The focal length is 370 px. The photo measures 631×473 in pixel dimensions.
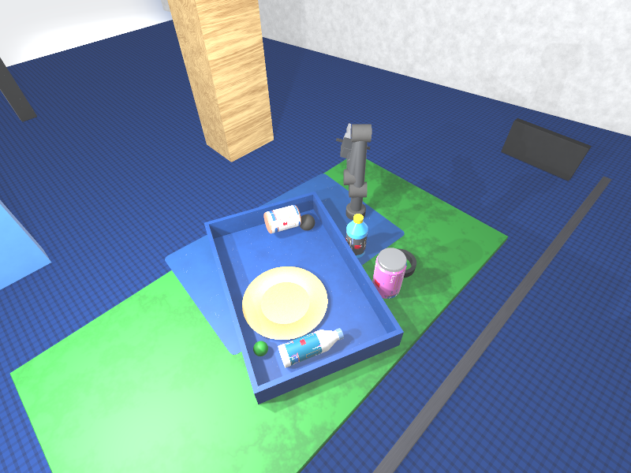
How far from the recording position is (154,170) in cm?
262.0

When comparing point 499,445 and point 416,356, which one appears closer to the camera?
point 499,445

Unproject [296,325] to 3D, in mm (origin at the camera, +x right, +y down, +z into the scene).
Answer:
(-54, 250, 1038)

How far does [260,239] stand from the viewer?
1.269 metres

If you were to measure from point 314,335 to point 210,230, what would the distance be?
49.9cm

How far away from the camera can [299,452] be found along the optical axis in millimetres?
836

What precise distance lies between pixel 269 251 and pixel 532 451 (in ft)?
4.160

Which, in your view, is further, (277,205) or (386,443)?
(386,443)

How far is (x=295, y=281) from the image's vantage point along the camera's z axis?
1.142m

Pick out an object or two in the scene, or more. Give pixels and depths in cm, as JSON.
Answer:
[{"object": "ball", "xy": [307, 222], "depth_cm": 125.2}, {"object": "bottle", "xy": [357, 235], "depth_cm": 113.0}, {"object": "jar", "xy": [390, 272], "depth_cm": 101.0}, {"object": "plate", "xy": [285, 303], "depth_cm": 109.2}]

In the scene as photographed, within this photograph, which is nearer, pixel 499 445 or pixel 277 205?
pixel 277 205

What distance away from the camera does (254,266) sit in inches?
46.82

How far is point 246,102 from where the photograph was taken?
8.135 feet

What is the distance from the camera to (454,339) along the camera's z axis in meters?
1.726

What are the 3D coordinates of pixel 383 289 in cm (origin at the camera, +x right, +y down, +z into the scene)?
(19.8, 15.5, 106.9)

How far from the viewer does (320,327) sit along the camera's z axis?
104.1 cm

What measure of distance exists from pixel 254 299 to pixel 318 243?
0.297 m

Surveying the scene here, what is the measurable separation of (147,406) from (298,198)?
0.765 m
